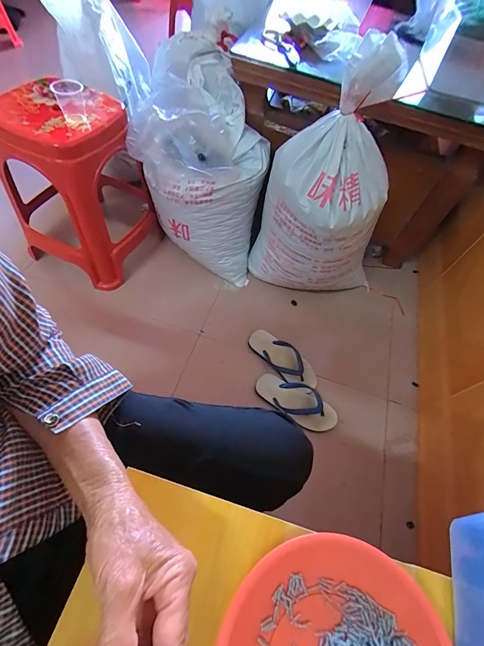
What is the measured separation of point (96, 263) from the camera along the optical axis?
90.1 cm

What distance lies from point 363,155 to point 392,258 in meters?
0.545

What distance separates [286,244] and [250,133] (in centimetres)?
31.2

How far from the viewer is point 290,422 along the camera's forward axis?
48.8 centimetres

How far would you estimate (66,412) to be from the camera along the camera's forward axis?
308 millimetres

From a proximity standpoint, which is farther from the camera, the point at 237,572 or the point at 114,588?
the point at 237,572

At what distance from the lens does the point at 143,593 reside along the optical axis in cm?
22.3

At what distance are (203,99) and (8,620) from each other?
0.967m

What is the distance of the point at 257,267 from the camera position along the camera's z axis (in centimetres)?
103.5

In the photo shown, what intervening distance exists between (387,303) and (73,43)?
1.176 metres

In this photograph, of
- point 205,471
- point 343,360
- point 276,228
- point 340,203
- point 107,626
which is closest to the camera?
point 107,626

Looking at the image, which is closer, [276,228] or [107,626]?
[107,626]

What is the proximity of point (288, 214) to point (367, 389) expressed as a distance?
0.551 m

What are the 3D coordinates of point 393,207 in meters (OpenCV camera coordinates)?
(0.486, -0.370, 1.019)

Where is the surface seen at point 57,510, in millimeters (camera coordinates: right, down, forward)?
(-190, 194, 328)

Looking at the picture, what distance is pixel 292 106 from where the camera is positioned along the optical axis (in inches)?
42.94

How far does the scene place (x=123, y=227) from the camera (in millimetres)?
1126

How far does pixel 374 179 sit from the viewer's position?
0.730m

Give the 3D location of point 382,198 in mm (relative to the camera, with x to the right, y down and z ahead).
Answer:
(343, -304, 774)

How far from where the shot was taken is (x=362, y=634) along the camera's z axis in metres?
0.271

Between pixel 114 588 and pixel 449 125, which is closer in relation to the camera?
pixel 114 588

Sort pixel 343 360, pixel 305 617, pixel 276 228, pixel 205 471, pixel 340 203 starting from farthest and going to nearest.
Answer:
1. pixel 343 360
2. pixel 276 228
3. pixel 340 203
4. pixel 205 471
5. pixel 305 617

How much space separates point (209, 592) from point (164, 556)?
0.085 m
